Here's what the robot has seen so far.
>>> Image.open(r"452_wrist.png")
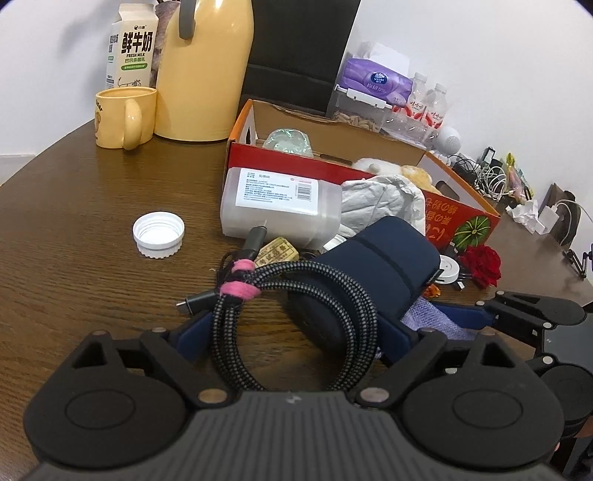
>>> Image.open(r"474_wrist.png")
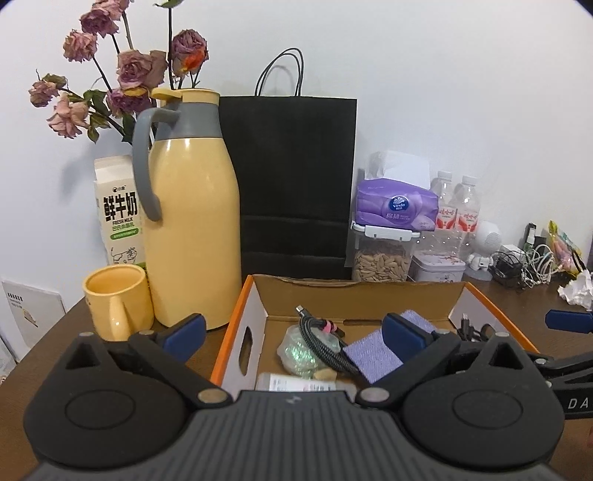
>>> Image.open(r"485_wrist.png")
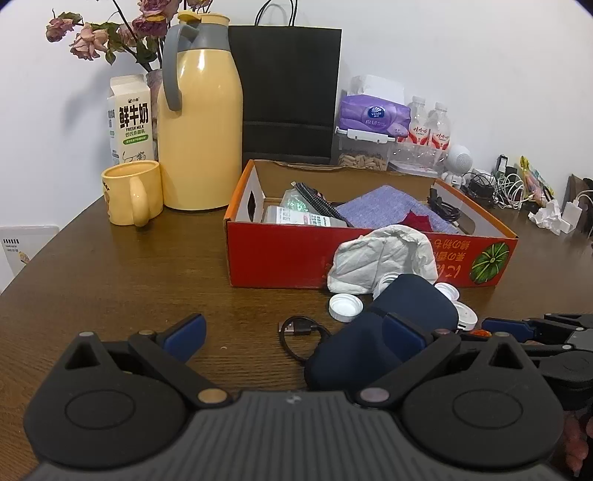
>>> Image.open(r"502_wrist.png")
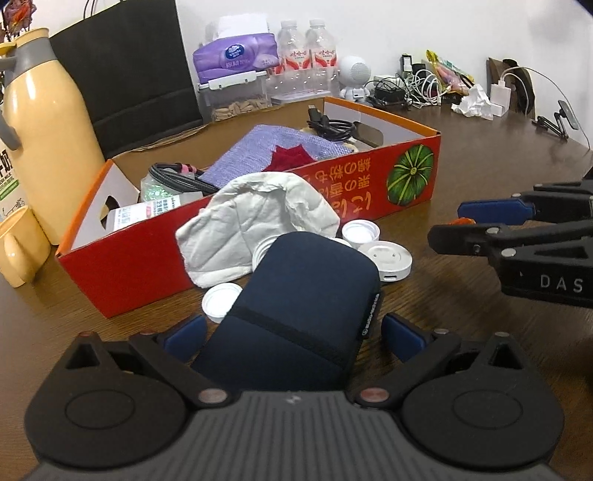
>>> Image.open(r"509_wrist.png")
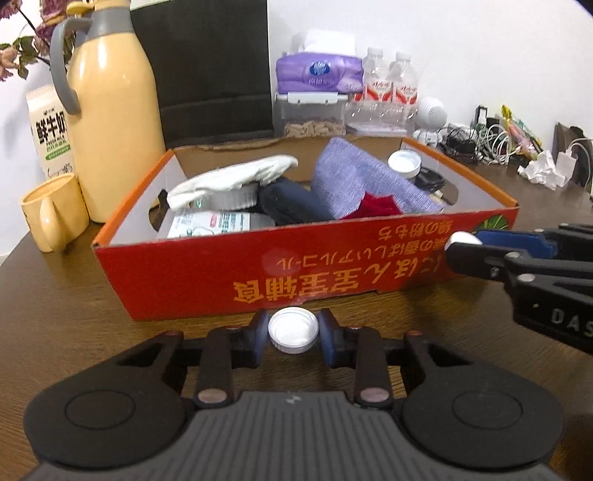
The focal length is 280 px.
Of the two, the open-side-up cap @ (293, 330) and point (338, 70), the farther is point (338, 70).
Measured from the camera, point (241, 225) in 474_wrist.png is 45.5cm away.
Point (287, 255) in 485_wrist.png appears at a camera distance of 23.9cm.
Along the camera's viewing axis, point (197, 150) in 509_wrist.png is 32.6cm out.
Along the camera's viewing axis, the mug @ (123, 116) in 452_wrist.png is 28.1cm out.
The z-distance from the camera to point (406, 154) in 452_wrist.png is 45.1cm.
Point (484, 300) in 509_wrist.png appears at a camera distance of 18.9cm.
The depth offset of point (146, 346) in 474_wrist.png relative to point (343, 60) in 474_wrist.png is -37.2cm.
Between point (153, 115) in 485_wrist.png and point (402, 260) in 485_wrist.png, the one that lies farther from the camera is point (153, 115) in 485_wrist.png.
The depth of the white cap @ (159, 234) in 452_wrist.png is 18.4cm.
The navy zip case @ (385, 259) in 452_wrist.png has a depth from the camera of 19.0cm.
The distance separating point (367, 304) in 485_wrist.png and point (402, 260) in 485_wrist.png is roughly 5.1cm.
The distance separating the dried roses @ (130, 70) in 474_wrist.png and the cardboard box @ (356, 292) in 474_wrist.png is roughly 43.8cm.
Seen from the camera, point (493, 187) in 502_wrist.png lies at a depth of 26.6cm.
